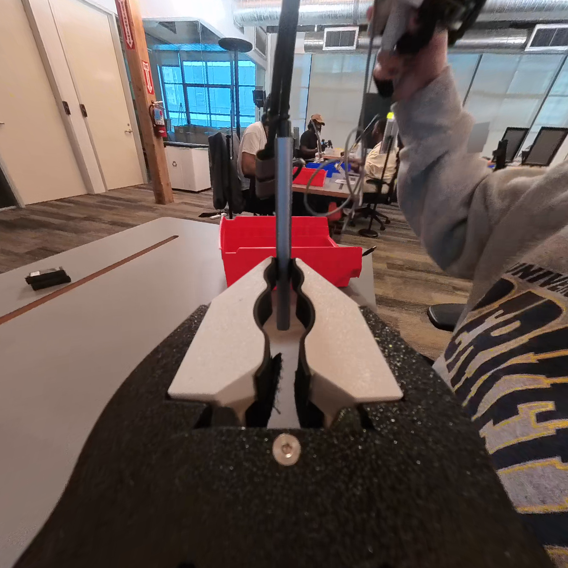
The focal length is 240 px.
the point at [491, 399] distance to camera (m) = 0.215
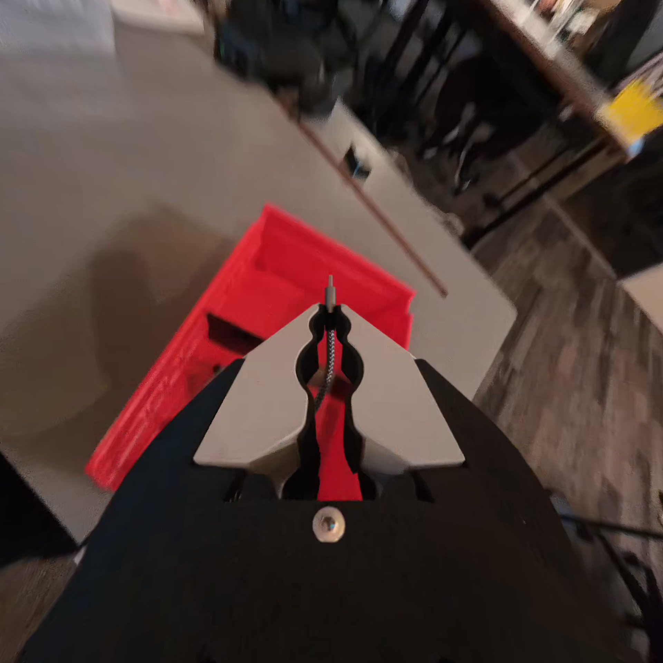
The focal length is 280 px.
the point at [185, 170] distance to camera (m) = 0.401
